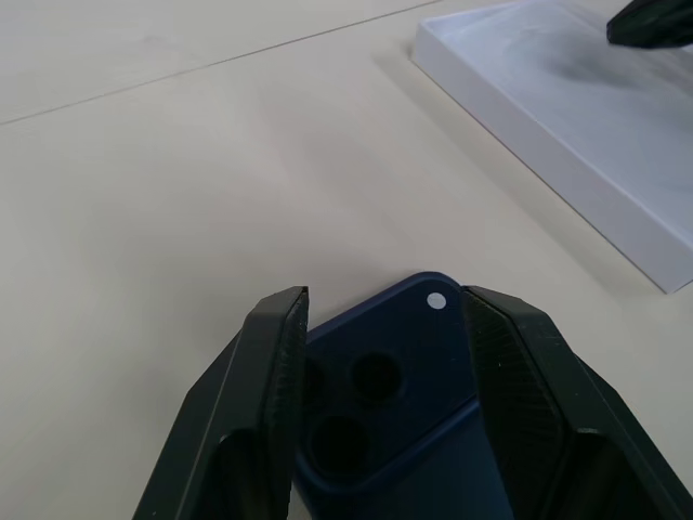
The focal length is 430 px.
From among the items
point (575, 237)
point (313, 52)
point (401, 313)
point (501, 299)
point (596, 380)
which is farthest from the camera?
point (313, 52)

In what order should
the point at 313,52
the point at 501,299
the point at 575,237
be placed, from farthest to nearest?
the point at 313,52 → the point at 575,237 → the point at 501,299

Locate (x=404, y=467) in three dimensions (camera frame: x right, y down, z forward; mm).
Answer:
(14, 51, 106)

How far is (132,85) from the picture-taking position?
0.20 meters

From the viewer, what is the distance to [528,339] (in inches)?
2.80

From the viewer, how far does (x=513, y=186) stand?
0.19 m

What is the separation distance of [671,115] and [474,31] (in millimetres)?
118

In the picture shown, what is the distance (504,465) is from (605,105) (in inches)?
8.71

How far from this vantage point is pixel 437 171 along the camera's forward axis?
0.19 metres

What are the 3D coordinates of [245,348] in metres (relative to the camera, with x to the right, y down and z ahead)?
(-0.017, 0.014, 0.072)

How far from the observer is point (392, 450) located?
108 mm

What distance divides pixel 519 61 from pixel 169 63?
19.1cm

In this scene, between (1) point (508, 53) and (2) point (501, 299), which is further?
(1) point (508, 53)

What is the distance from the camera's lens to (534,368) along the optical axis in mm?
67

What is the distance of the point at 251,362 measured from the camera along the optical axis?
69 mm

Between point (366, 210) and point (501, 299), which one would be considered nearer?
point (501, 299)

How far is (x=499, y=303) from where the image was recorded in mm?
85

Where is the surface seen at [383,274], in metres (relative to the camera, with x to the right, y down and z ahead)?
(0.013, 0.004, 0.151)

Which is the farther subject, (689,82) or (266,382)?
(689,82)

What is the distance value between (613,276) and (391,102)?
128mm

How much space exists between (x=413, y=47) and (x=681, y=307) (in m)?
0.19

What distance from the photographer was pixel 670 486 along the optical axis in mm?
56

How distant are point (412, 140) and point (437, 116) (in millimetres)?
25
